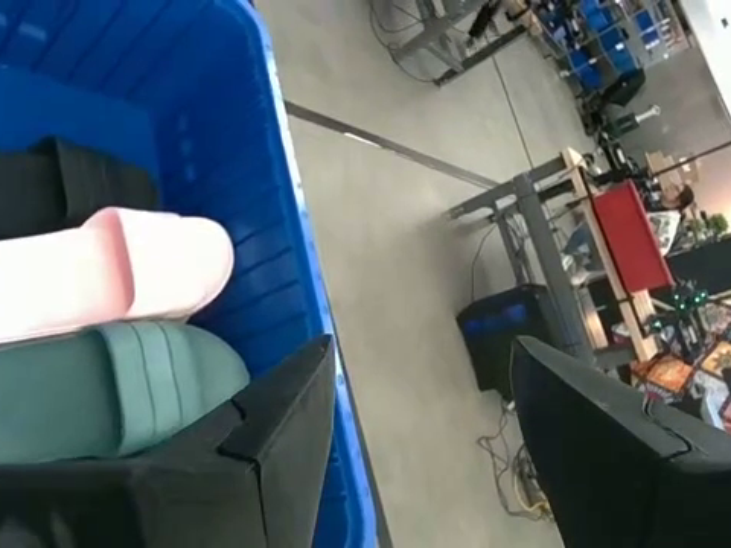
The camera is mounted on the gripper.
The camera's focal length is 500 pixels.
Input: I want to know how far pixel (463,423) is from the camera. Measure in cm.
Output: 252.4 cm
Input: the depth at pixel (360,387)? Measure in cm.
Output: 204.9 cm
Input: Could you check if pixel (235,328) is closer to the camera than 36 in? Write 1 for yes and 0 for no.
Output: 1
